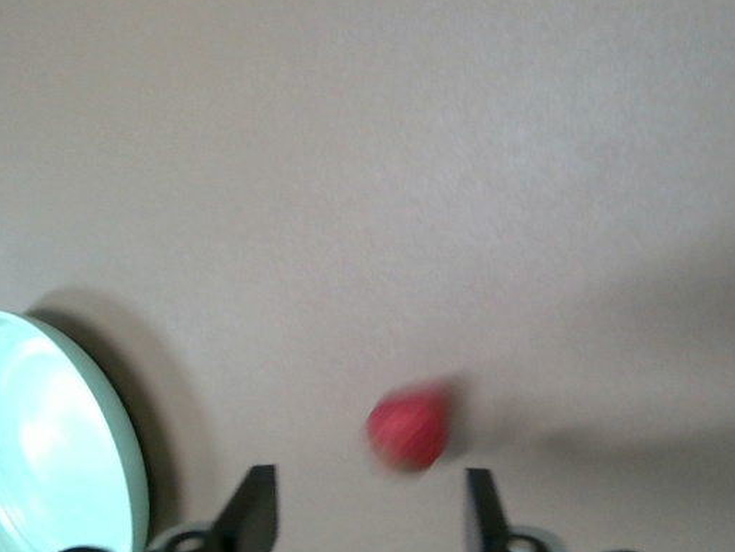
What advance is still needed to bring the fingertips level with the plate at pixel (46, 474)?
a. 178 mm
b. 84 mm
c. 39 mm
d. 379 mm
a. 178 mm

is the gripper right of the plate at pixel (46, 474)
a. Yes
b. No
a. Yes

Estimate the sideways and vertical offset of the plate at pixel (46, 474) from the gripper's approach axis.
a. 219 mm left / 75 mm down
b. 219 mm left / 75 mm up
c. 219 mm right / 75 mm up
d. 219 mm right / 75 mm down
a. 219 mm left / 75 mm down

